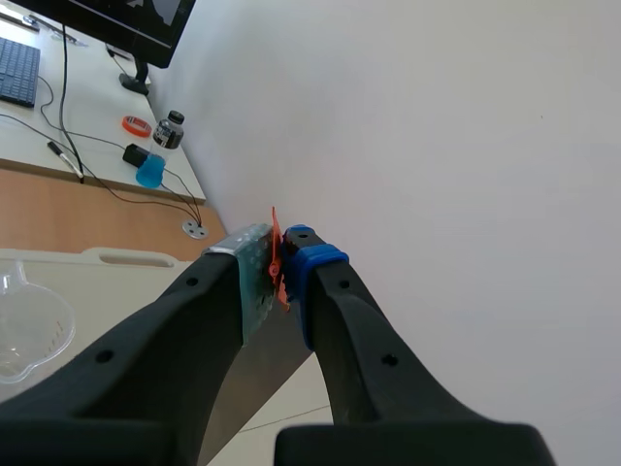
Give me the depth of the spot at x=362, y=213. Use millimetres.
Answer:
777 millimetres.
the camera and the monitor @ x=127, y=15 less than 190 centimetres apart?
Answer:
Yes.
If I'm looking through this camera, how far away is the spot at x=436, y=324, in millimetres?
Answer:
644 millimetres.
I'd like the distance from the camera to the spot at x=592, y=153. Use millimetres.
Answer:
515 millimetres.
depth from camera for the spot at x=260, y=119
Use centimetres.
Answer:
104.8 centimetres.
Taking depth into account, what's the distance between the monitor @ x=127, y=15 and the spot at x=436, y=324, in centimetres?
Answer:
126.8 centimetres.
